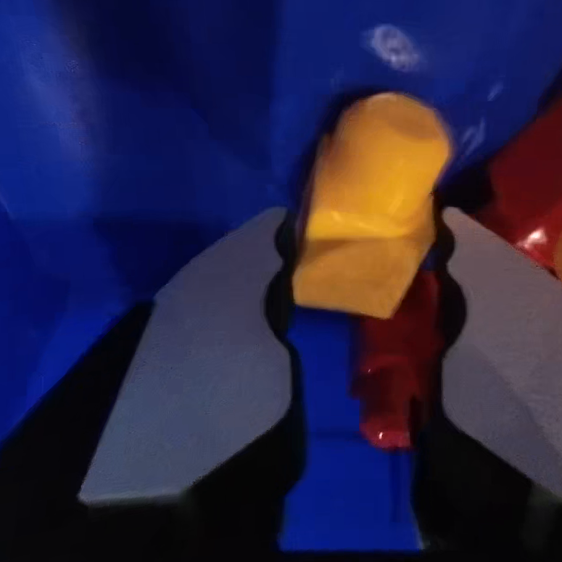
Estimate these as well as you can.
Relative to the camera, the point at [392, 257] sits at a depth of 120 millimeters.
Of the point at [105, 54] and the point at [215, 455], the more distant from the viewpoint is the point at [105, 54].
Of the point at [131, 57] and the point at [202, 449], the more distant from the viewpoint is the point at [131, 57].
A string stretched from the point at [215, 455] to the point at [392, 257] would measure 68 millimeters.
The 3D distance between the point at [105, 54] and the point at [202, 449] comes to 98 millimeters.
